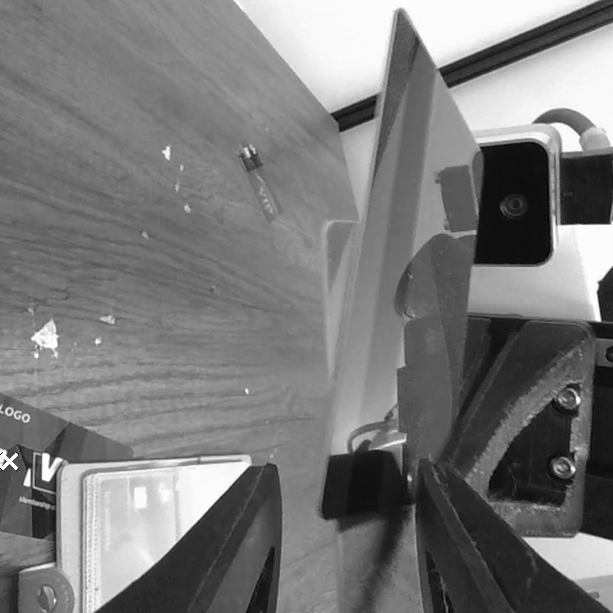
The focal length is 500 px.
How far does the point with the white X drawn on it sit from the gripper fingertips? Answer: From the end effector fingertips to the point with the white X drawn on it it is 193 mm.
